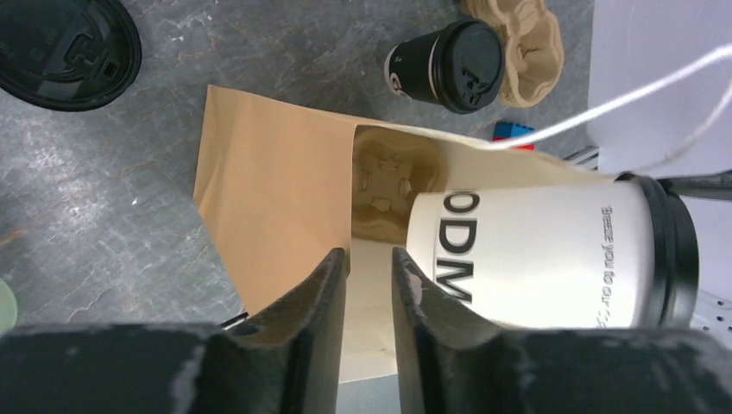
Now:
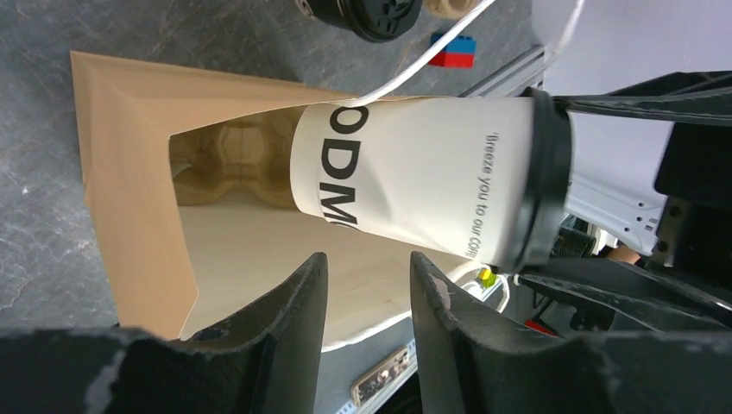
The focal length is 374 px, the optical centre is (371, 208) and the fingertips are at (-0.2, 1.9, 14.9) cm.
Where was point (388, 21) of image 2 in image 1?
[471, 94]
